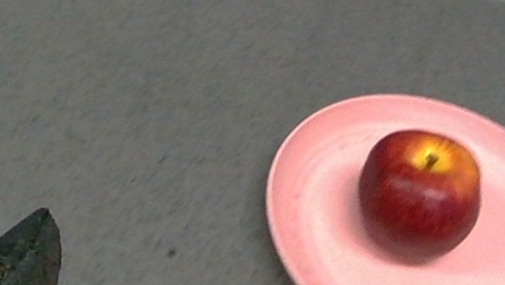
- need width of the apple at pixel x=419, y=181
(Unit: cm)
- 7.2 cm
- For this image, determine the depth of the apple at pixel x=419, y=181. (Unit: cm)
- 37.3 cm
